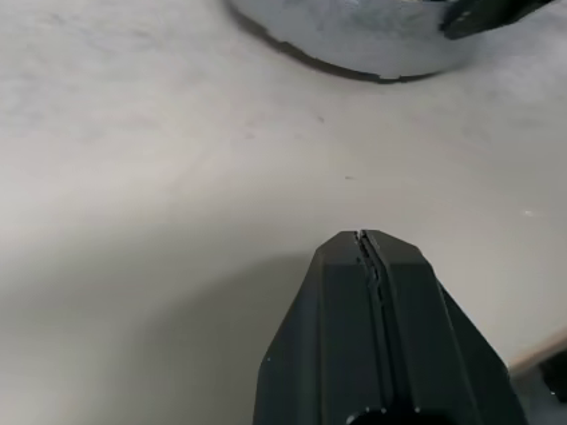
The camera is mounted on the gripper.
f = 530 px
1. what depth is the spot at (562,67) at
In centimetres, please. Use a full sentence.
The depth of the spot at (562,67) is 17.1cm.
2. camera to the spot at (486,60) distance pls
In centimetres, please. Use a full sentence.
From the lens, the spot at (486,60) is about 16.7cm away.
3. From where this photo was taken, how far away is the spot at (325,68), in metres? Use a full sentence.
The z-distance from the camera to the spot at (325,68) is 0.150m.
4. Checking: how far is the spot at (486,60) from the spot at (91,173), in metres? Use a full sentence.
The spot at (486,60) and the spot at (91,173) sit about 0.126m from each other.
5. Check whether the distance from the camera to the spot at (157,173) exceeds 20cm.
No
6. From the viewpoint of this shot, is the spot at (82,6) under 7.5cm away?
No
